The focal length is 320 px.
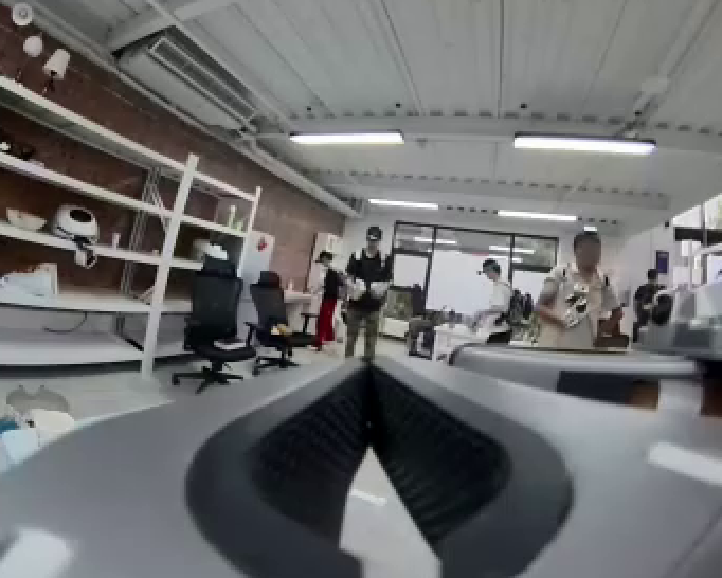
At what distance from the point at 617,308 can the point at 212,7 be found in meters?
3.438

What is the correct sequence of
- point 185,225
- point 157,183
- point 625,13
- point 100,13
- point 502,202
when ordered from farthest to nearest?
point 502,202 → point 185,225 → point 157,183 → point 100,13 → point 625,13

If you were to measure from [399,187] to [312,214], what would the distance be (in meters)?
1.797

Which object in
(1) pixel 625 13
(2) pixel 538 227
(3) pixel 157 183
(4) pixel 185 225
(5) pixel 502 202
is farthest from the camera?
(2) pixel 538 227

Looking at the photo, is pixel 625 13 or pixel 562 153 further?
pixel 562 153

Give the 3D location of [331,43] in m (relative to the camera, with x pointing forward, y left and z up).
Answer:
(1.868, 0.221, 1.769)

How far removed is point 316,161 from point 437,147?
209.5 cm

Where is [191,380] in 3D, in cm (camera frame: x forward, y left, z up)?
(271.5, 148.4, -86.3)

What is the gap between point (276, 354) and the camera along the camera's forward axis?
12.825 feet

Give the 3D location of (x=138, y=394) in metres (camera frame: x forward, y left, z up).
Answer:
(2.185, 1.655, -0.880)

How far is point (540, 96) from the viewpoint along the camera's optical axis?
2.042 m

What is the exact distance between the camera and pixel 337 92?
2561 mm

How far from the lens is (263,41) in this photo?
1.921m

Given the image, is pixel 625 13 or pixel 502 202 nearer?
pixel 625 13

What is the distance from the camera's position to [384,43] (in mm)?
1792

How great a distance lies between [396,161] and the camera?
4121 millimetres

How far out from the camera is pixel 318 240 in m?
5.737

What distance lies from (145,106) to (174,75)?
638 mm

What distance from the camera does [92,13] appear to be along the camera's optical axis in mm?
1519

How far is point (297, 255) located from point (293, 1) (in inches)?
167.31

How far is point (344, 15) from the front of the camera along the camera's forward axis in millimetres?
1569

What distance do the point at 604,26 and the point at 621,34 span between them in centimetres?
14.1

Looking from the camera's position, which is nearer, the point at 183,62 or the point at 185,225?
the point at 183,62
